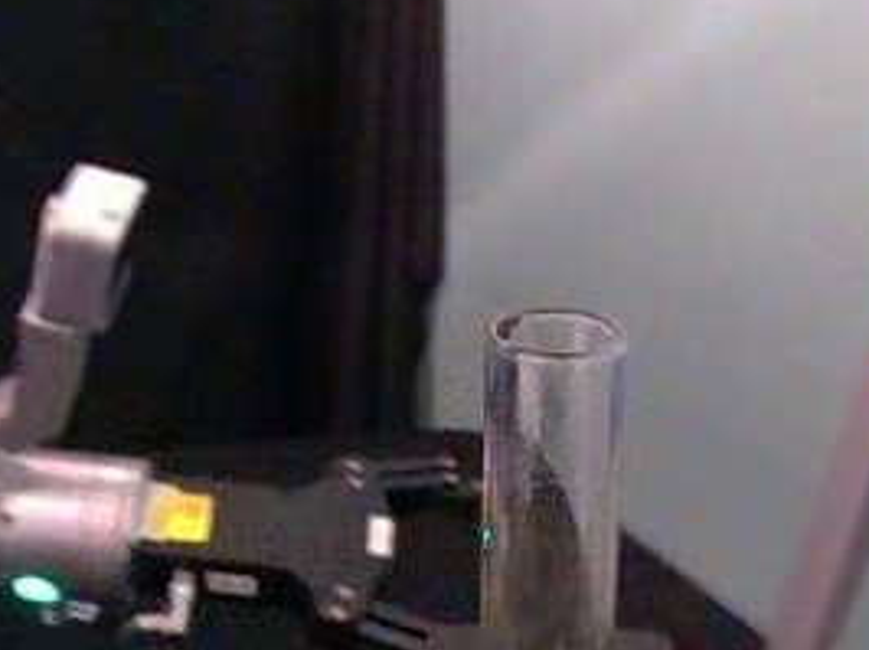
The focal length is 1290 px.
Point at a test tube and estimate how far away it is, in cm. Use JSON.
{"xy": [550, 367], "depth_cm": 13.6}
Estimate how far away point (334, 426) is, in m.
1.169
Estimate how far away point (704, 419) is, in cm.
79.5
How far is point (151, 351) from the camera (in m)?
1.115
